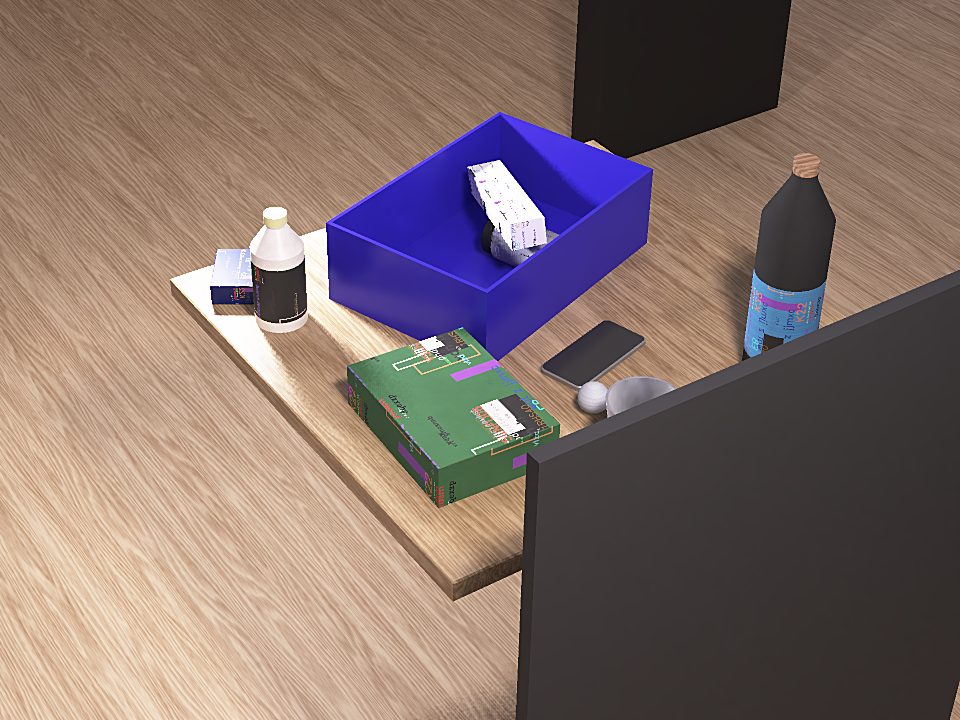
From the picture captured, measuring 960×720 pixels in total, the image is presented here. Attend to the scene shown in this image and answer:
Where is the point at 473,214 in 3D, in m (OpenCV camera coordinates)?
(-0.009, -0.208, 2.493)

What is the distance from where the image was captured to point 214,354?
3.420 meters

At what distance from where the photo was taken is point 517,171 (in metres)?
2.524

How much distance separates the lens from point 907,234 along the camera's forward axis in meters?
3.815

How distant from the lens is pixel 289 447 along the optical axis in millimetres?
3194

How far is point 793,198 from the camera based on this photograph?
6.654ft

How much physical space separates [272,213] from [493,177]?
35.1cm

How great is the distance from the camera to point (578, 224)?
225.7 cm

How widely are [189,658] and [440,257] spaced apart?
824 mm

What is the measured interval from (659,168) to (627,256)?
5.439 ft

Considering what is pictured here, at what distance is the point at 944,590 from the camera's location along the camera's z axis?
87.01 inches

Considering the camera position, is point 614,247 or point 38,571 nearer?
point 614,247

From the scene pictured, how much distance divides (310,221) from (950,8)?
78.96 inches

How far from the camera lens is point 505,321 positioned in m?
2.193

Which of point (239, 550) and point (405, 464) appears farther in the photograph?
point (239, 550)

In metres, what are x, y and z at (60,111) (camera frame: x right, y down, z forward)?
(-1.012, -0.600, 4.200)

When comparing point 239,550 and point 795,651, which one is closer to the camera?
point 795,651
